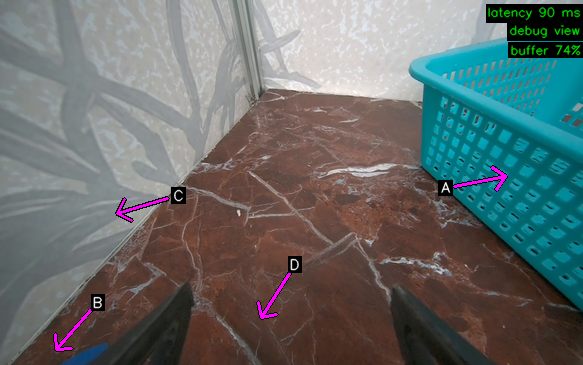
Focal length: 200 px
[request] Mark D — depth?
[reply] 16.0 centimeters
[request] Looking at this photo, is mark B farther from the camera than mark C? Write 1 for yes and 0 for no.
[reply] 0
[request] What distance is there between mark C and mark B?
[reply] 14.2 centimeters
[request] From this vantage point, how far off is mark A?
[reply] 15.7 centimeters
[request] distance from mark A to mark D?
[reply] 21.4 centimeters
